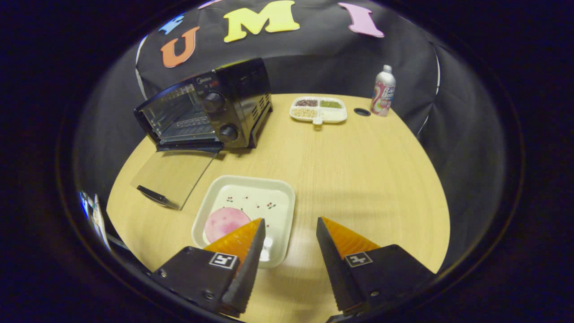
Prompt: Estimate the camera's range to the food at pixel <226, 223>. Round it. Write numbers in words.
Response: Eighteen centimetres.

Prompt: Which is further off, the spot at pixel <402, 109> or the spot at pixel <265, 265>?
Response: The spot at pixel <402, 109>.

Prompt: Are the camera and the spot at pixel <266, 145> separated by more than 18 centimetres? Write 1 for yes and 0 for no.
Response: 1

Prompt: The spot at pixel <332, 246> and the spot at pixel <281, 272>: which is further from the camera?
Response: The spot at pixel <281, 272>.

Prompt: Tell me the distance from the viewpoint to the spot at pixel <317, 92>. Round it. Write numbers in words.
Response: Fifty-four centimetres.

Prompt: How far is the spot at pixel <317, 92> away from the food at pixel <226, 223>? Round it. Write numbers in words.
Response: Sixty-two centimetres.

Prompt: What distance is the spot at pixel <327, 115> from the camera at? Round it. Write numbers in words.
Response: Thirty-three centimetres.

